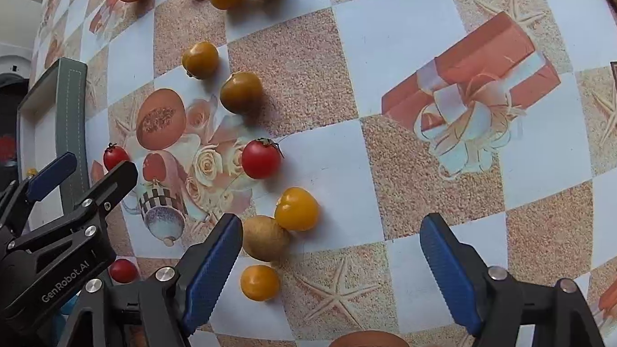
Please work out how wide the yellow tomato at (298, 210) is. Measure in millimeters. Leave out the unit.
20
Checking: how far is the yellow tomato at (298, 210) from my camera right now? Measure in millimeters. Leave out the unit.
123
